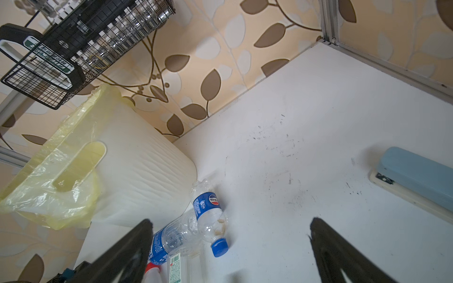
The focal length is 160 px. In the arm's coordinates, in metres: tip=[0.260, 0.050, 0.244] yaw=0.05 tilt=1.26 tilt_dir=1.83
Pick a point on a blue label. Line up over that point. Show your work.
Blue label: pixel (205, 202)
Spot straight below the gripper: (313, 267)
Offset right in the picture: about -0.179 m
Offset up in the picture: about 0.108 m
Picture right, in the arm's axes = (cos(yaw), sin(yaw)) = (cos(0.05), sin(0.05)) = (0.999, 0.050)
Picture up, in the arm's axes = (-sin(yaw), cos(yaw)) = (-0.050, 0.999)
Move = offset right * picture right + offset up * picture up = -0.179 * (0.999, 0.050) + 0.108 * (-0.050, 0.999) = (-0.184, 0.099) m
Target = tip + move = (0.260, 0.050) + (-0.184, 0.099) = (0.076, 0.149) m
Distance to move = sqrt((-0.184)^2 + 0.099^2) = 0.209 m
Lined up already (within 0.02 m)? 0.209 >= 0.02, so no
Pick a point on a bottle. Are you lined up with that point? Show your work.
Bottle: pixel (211, 219)
Spot straight below the gripper: (313, 267)
Offset right in the picture: about -0.163 m
Offset up in the picture: about 0.075 m
Picture right, in the arm's axes = (cos(yaw), sin(yaw)) = (cos(0.05), sin(0.05)) = (0.999, 0.050)
Picture up, in the arm's axes = (-sin(yaw), cos(yaw)) = (-0.050, 0.999)
Move = offset right * picture right + offset up * picture up = -0.163 * (0.999, 0.050) + 0.075 * (-0.050, 0.999) = (-0.167, 0.067) m
Target = tip + move = (0.260, 0.050) + (-0.167, 0.067) = (0.093, 0.117) m
Distance to move = sqrt((-0.167)^2 + 0.067^2) = 0.180 m
Lined up (within 0.02 m)? 0.180 >= 0.02, so no
